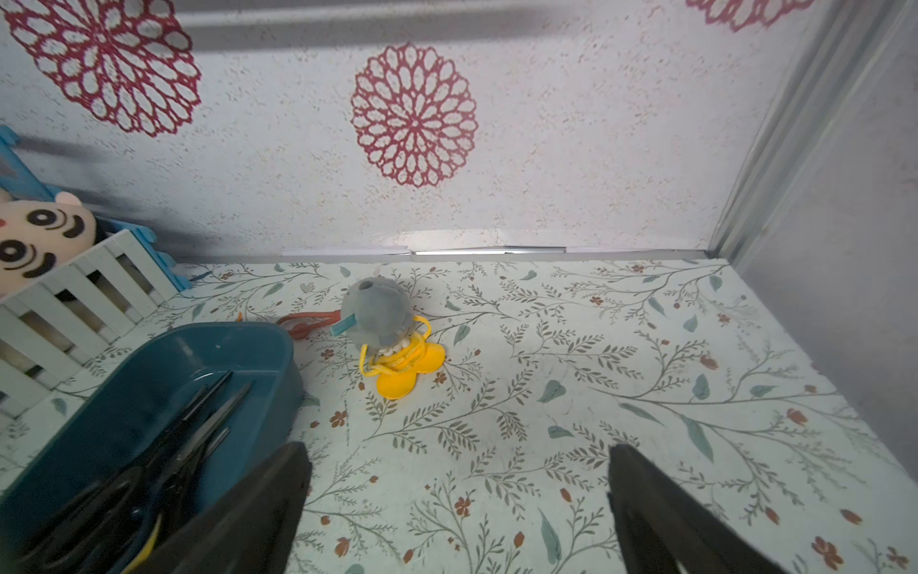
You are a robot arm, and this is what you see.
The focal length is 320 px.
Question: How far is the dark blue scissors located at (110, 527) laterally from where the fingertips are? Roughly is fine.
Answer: Left by 25 centimetres

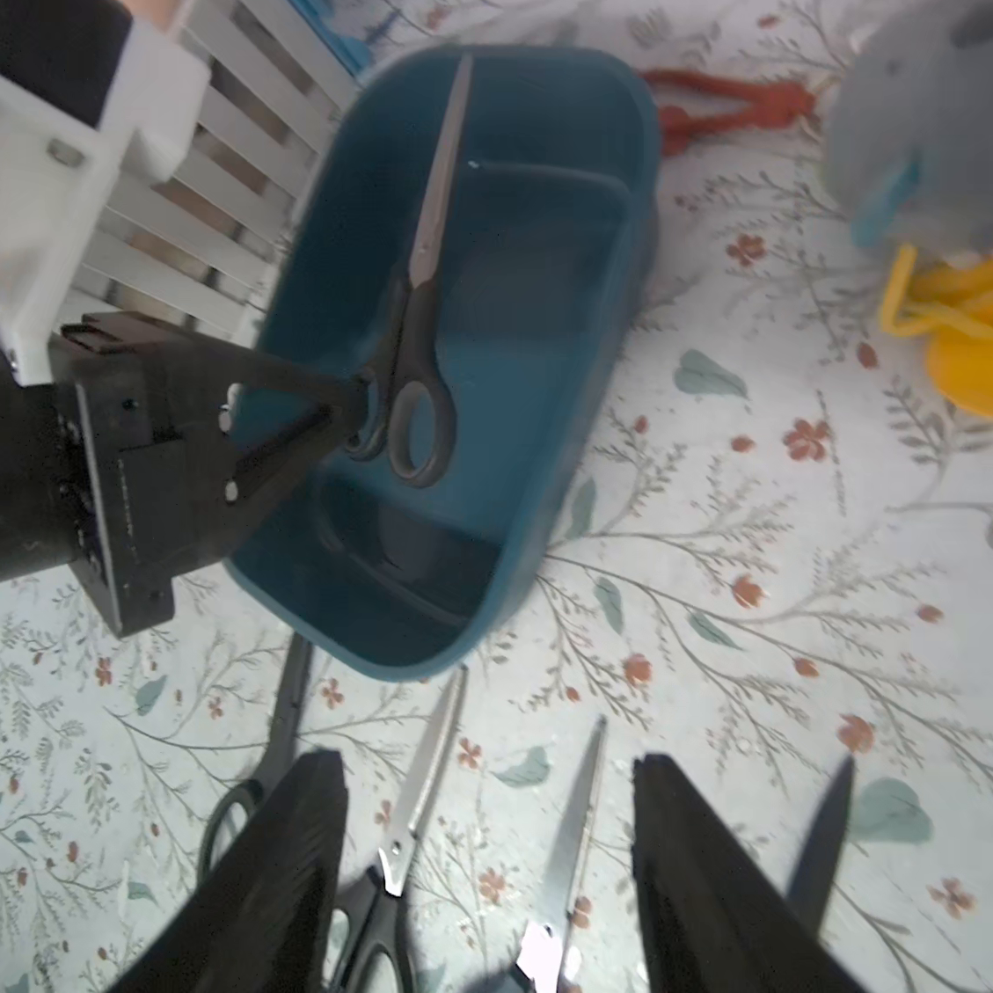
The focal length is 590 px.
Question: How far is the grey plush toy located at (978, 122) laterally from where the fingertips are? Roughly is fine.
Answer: Right by 14 centimetres

